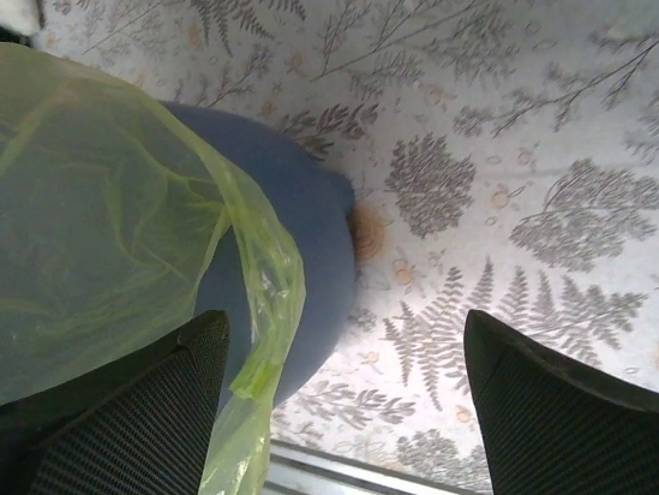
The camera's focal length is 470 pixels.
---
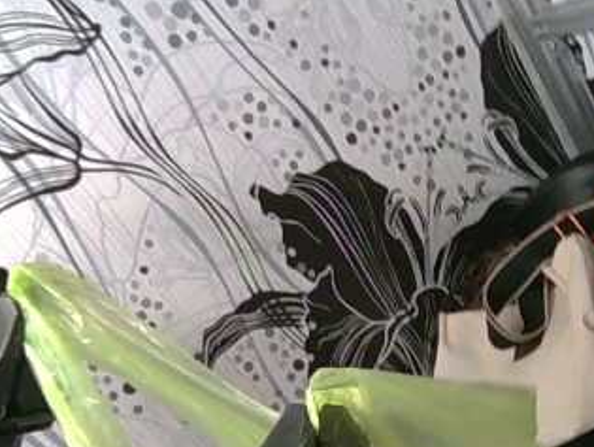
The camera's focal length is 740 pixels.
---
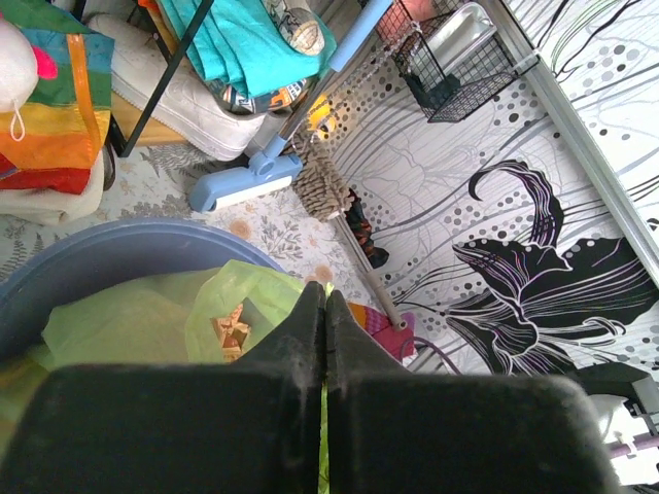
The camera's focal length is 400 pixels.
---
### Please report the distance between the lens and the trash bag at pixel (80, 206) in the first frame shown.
138 millimeters

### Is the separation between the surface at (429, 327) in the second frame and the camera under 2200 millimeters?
yes

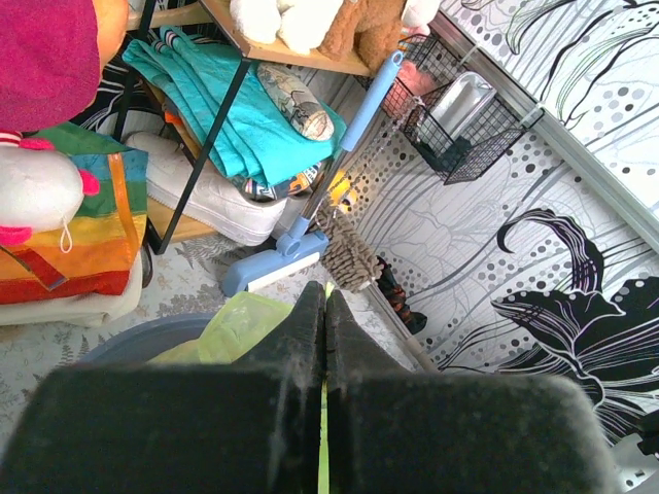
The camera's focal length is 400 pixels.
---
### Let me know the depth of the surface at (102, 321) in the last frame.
515 millimeters

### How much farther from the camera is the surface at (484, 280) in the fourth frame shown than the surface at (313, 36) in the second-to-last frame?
273 millimeters

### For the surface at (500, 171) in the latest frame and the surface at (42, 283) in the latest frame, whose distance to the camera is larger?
the surface at (500, 171) in the latest frame

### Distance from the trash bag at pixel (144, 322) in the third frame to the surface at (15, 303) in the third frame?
73 millimeters

